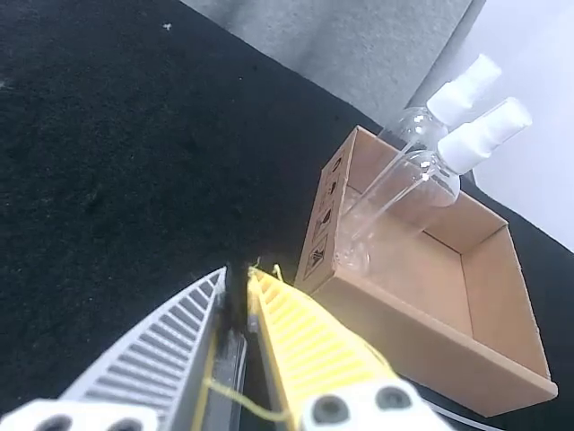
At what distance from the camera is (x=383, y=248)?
0.33 metres

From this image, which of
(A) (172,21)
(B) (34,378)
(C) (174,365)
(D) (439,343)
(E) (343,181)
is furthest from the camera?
(A) (172,21)

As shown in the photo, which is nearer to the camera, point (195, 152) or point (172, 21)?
point (195, 152)

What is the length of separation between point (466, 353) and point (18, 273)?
0.23 m

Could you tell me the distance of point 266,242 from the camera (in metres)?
0.28

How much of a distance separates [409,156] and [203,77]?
8.13 inches

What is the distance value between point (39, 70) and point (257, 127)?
0.17 meters

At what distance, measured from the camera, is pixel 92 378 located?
8.0 cm

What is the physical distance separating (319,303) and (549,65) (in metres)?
0.51

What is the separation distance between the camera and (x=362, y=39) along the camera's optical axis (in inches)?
21.76

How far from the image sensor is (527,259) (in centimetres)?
42.4

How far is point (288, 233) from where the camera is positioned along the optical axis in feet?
0.96

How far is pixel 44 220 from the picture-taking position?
0.21 meters

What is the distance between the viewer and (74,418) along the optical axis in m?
0.07

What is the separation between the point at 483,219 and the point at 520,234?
0.482ft

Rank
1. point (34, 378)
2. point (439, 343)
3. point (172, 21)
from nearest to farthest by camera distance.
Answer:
point (34, 378), point (439, 343), point (172, 21)

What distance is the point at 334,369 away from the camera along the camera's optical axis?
0.09 m

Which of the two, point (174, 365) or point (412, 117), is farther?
point (412, 117)

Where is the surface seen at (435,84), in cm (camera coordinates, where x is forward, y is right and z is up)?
(59.3, 22.9, 18.2)

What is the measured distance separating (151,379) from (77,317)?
0.13m

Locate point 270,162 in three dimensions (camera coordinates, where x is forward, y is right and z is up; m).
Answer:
(0.336, -0.006, 0.040)

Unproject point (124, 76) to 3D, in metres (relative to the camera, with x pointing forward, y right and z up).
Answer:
(0.322, -0.121, 0.105)
